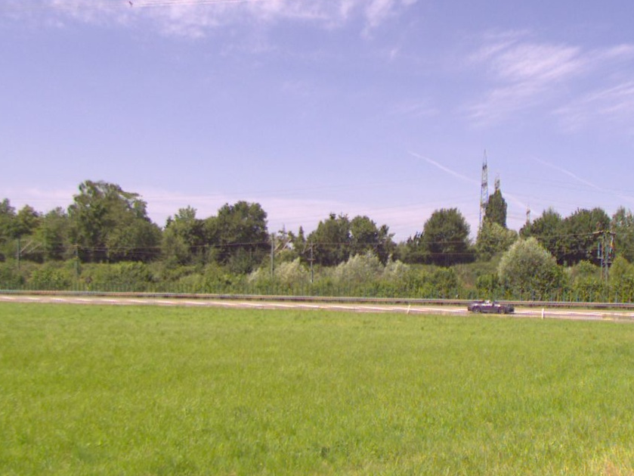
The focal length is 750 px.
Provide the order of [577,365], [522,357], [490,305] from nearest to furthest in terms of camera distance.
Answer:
[577,365] → [522,357] → [490,305]

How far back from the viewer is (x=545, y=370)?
2104cm

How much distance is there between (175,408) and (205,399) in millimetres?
1106

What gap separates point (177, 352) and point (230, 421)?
1410 cm

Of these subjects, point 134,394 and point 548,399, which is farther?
point 134,394

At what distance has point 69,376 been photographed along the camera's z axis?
19.9 m

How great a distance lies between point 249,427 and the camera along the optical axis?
13030 millimetres

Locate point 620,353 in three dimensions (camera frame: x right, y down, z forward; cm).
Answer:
(1159, 422, 2751)

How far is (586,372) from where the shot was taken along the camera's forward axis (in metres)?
21.9

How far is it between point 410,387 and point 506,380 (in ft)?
10.8

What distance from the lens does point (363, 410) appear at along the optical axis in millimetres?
15187

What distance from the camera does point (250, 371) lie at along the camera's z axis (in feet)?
72.3

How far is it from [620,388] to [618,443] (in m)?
7.78

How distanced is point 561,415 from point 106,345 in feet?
58.0

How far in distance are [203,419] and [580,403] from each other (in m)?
8.42

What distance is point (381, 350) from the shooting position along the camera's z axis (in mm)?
26957

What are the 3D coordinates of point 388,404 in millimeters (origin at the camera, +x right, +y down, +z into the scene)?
(1556, 3459, 15932)

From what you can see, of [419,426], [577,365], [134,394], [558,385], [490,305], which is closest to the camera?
[419,426]

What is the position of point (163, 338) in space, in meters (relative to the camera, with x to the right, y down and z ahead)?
(-6.23, 3.99, 31.07)

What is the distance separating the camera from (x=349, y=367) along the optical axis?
22.7 meters

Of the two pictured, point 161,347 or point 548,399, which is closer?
point 548,399

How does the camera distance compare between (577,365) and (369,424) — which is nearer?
(369,424)

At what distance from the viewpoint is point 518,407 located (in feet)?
50.9
